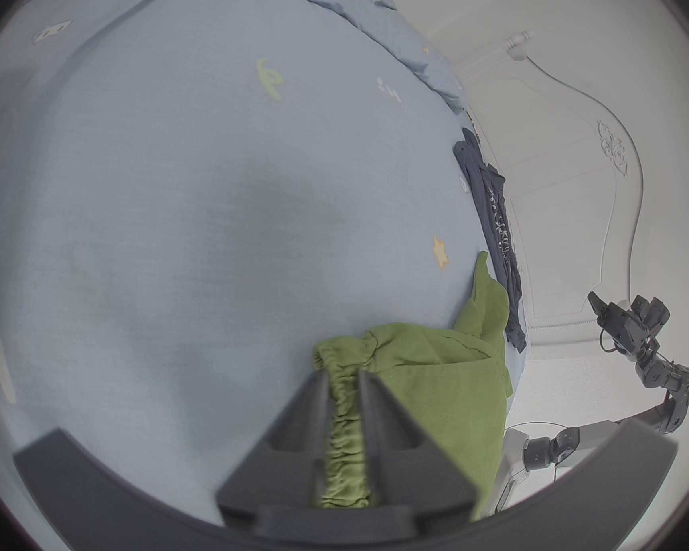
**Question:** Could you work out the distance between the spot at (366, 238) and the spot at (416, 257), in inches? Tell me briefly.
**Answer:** I'd say 2.5 inches.

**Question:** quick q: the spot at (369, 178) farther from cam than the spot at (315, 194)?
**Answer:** Yes

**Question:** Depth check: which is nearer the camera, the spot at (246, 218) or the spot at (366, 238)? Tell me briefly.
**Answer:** The nearer one is the spot at (246, 218).

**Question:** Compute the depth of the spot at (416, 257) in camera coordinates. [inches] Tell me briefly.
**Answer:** Depth: 7.1 inches.

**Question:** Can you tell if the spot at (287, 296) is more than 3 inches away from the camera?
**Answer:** Yes

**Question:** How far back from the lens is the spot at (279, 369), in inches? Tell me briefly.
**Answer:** Somewhere near 3.6 inches.

